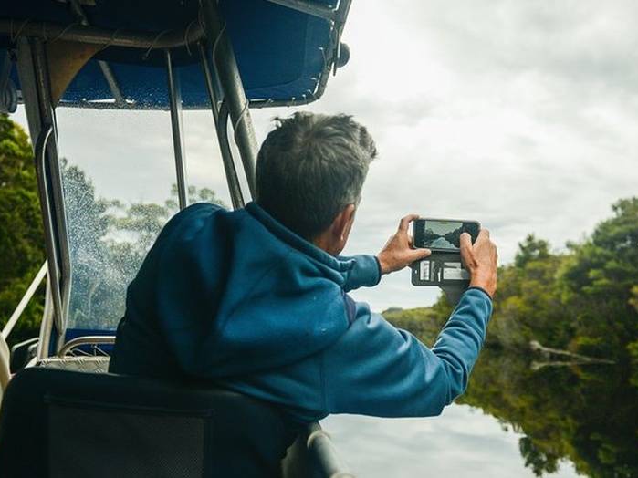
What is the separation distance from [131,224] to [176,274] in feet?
8.07

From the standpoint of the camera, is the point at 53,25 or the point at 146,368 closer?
the point at 146,368

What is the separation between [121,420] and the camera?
1.29 metres

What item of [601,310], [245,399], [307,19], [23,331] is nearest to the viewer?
[245,399]

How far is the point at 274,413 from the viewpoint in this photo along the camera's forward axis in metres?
1.30

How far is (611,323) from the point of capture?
171ft

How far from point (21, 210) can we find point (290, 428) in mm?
23390

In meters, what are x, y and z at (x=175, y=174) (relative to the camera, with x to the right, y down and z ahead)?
(-0.64, -0.29, 3.63)

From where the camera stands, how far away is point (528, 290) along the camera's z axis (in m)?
64.0

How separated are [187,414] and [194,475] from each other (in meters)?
0.10

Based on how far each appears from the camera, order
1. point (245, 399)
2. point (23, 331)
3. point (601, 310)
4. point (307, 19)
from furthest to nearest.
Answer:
point (601, 310), point (23, 331), point (307, 19), point (245, 399)

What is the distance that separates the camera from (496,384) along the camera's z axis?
47.6 m

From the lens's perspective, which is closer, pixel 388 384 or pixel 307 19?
pixel 388 384

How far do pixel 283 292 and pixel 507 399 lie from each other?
41857 mm

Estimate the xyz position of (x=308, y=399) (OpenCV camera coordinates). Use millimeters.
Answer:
(-16, 258, 1313)

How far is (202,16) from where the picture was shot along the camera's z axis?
310 cm

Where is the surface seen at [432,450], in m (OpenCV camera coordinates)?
(4.19, 7.82, 30.11)

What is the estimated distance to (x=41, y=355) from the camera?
11.7ft

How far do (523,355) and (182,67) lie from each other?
62027 millimetres

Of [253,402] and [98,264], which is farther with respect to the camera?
[98,264]

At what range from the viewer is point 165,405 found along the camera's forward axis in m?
1.27

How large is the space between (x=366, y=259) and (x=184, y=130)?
2048 millimetres

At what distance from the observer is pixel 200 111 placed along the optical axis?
3678 mm
